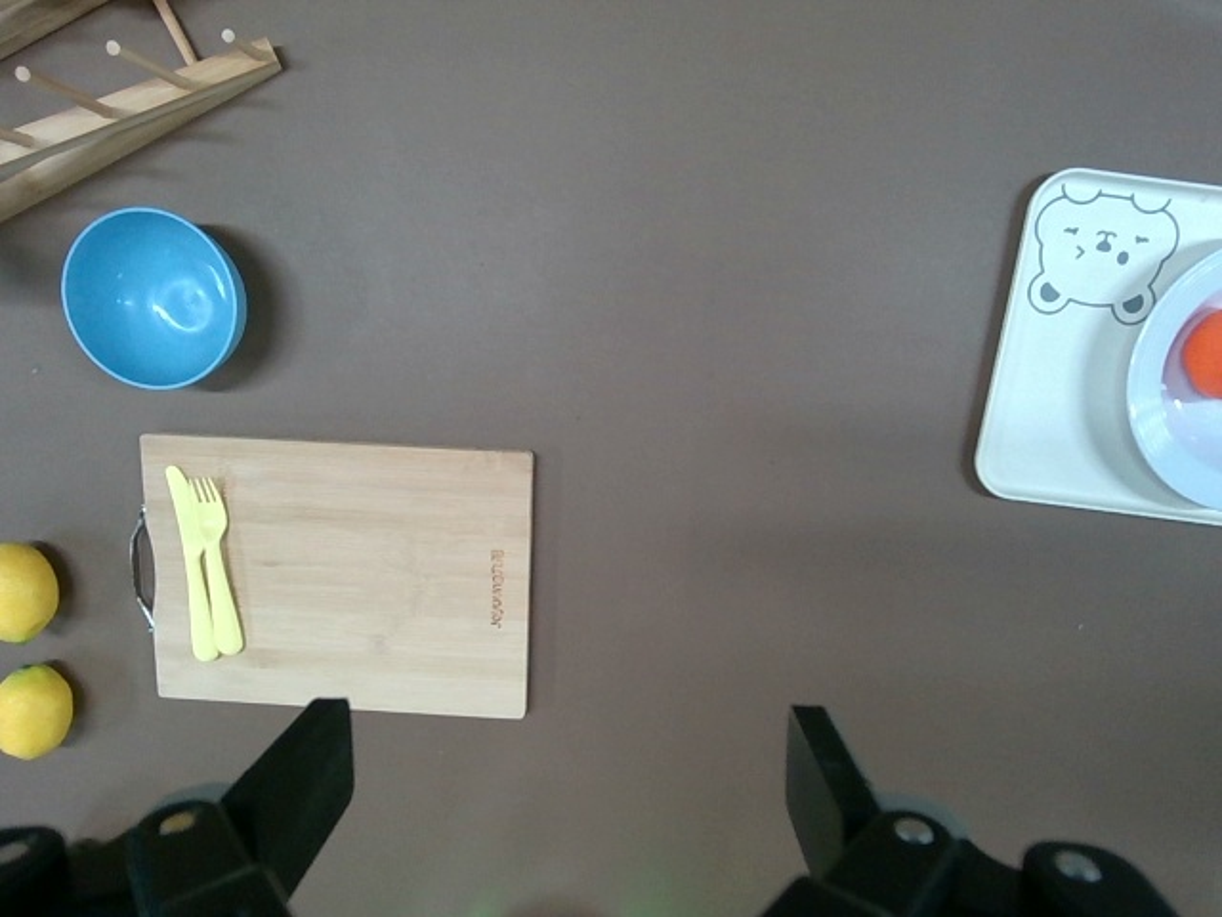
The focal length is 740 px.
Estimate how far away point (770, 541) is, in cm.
63.7
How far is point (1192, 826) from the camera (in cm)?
67.4
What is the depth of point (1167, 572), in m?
0.636
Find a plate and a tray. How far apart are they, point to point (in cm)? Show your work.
Plate: pixel (1173, 419), depth ≈ 61.1 cm
Tray: pixel (1110, 237), depth ≈ 58.8 cm
Gap across the image ≈ 15.9 cm
Depth gap = 61.1 − 58.8 = 2.3 cm
Total distance = √(gap across the image² + depth gap²) = √(15.9² + 2.3²) = 16.1 cm
